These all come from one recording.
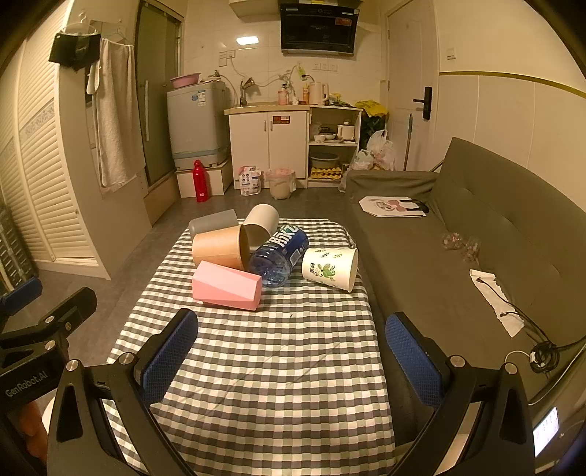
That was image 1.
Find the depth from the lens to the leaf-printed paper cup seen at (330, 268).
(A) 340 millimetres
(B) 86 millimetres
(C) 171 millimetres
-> A
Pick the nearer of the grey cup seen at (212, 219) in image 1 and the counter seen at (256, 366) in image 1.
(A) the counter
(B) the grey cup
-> A
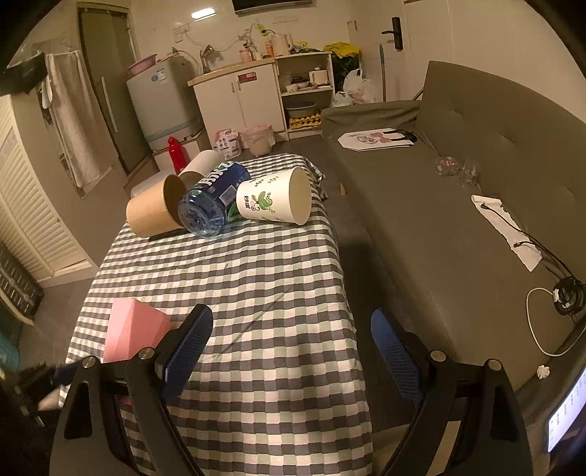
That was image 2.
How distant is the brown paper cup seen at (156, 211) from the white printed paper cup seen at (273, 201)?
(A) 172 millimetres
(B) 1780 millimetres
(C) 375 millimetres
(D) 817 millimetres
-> A
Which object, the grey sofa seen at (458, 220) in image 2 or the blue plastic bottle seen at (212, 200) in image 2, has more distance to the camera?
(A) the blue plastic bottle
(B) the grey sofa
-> B
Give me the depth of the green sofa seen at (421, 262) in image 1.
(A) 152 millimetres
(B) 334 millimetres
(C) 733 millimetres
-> C
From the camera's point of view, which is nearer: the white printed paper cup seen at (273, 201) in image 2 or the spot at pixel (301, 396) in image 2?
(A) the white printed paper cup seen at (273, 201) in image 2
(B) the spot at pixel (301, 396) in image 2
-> B
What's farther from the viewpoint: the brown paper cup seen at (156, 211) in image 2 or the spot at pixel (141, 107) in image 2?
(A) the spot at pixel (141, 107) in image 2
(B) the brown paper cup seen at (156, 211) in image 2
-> A
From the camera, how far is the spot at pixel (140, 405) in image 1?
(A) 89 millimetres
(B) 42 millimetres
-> B
